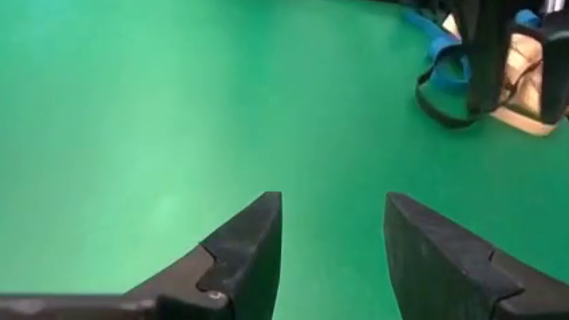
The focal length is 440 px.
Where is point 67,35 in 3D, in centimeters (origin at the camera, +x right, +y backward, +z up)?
(-20.1, -39.8, 11.5)

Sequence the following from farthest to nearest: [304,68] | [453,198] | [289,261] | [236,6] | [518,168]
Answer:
[236,6], [304,68], [518,168], [453,198], [289,261]

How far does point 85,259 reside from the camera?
10.53 inches

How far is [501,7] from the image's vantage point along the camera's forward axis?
0.720 feet

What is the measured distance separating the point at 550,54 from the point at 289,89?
0.21 meters

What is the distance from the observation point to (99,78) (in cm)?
36.7

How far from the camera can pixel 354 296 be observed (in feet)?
0.90

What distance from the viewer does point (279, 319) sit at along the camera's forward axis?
0.26 metres

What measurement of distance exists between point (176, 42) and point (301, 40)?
125 millimetres

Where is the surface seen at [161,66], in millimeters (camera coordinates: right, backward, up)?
(-110, -388, 84)

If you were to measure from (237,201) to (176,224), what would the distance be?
0.04 meters

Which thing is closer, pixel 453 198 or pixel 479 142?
pixel 453 198

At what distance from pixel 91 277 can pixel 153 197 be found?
64mm

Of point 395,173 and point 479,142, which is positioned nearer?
point 395,173

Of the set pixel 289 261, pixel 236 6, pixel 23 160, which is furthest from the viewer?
pixel 236 6

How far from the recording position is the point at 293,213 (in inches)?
12.05

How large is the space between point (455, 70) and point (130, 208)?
0.33 meters

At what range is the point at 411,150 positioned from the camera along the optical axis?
14.19 inches

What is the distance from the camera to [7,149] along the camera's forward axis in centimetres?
31.1

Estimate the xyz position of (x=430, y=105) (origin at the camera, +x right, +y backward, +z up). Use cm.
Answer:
(13.2, -38.8, 5.0)

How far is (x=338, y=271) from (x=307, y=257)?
0.02 meters

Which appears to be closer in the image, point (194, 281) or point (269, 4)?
point (194, 281)

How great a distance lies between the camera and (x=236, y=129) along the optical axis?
35.1 cm
